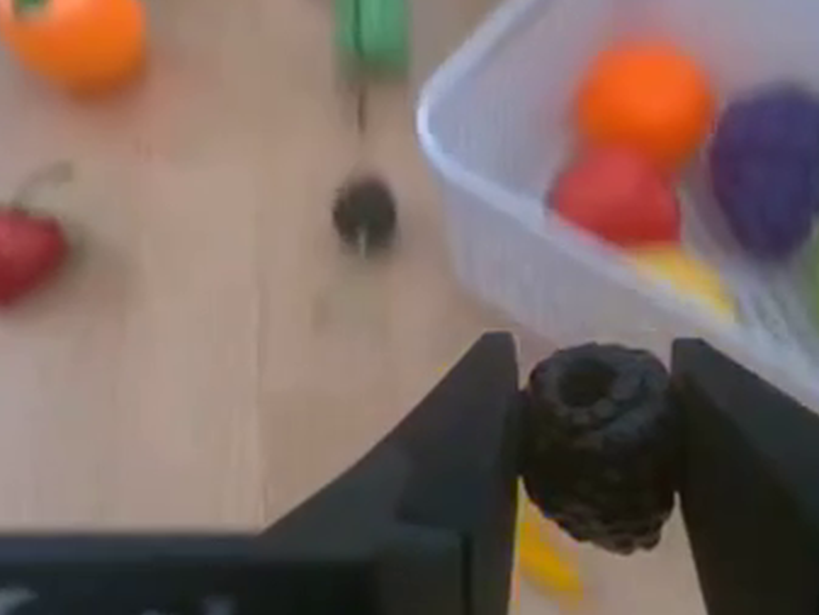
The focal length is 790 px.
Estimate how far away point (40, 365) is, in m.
0.267
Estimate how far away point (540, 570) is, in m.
0.238
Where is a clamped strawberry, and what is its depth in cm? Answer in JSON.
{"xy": [15, 246], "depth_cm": 26.5}
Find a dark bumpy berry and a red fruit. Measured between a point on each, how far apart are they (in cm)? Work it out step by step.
Dark bumpy berry: at (603, 446), depth ≈ 9.0 cm
Red fruit: at (613, 195), depth ≈ 26.5 cm
Gap across the image ≈ 4.7 cm
Depth gap = 26.5 − 9.0 = 17.5 cm
Total distance = √(gap across the image² + depth gap²) = √(4.7² + 17.5²) = 18.1 cm
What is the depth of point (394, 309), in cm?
28.6
